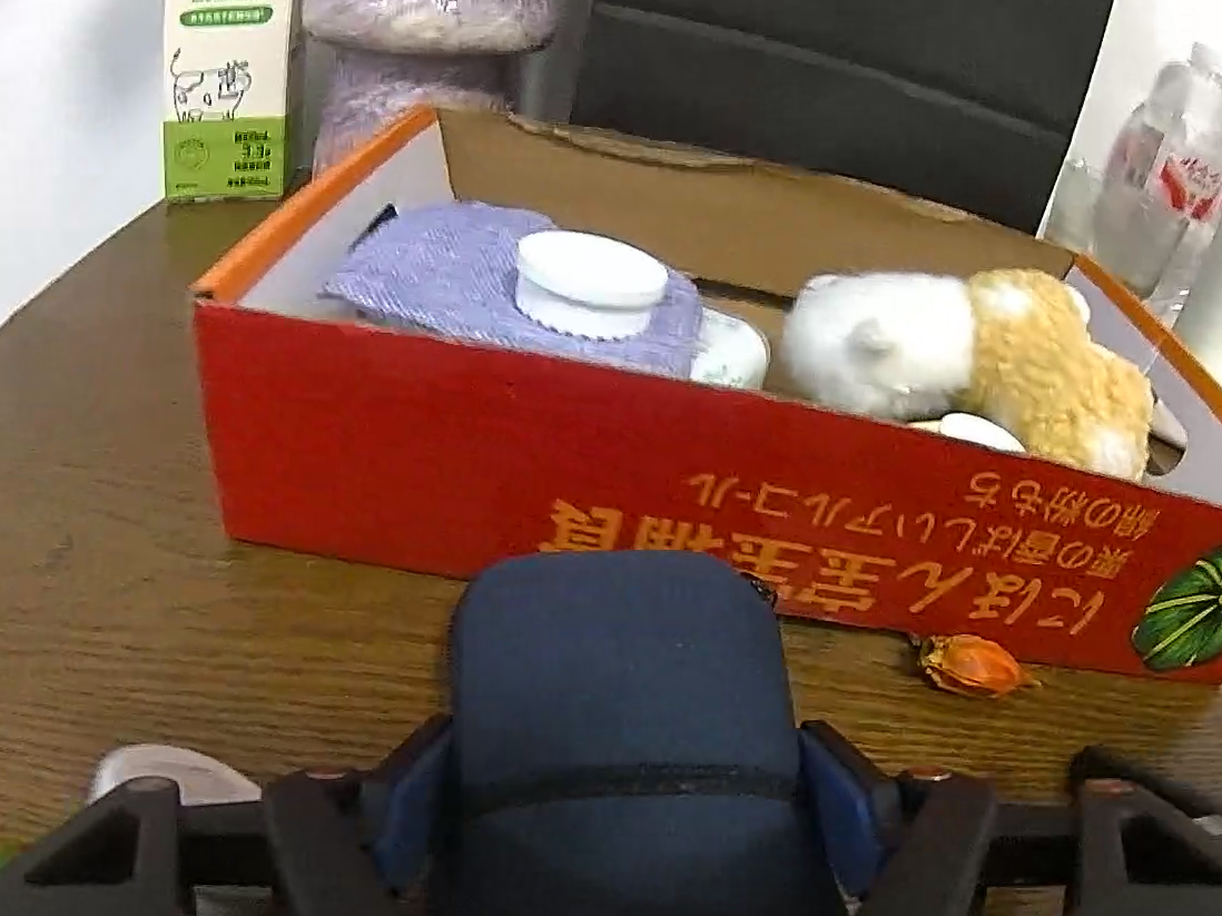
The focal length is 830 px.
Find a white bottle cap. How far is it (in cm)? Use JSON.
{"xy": [581, 284], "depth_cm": 20.8}
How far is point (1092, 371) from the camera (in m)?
0.235
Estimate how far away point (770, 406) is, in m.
0.169
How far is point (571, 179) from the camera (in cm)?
35.7
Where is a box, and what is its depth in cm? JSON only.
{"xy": [402, 450], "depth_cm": 18.2}
